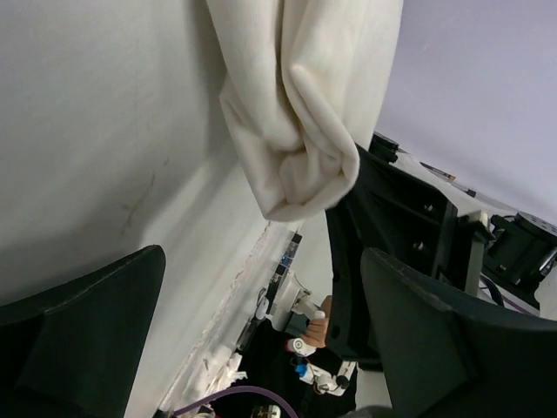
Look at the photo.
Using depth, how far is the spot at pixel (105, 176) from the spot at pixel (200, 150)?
It's about 2.4 in.
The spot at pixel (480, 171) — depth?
Around 34.9 in.
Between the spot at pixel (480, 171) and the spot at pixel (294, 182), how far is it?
approx 34.9 in
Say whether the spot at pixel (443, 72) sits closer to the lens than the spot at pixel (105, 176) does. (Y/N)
N
